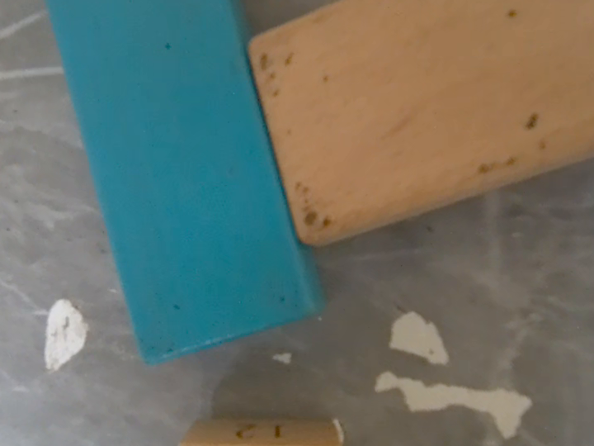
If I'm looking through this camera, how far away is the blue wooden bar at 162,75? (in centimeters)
9 centimeters

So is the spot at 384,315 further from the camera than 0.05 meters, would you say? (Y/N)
Y

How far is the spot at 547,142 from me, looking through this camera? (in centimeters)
8 centimeters

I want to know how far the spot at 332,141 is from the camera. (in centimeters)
8 centimeters

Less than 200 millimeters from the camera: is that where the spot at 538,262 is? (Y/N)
Y

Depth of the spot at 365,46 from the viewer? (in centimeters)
8 centimeters

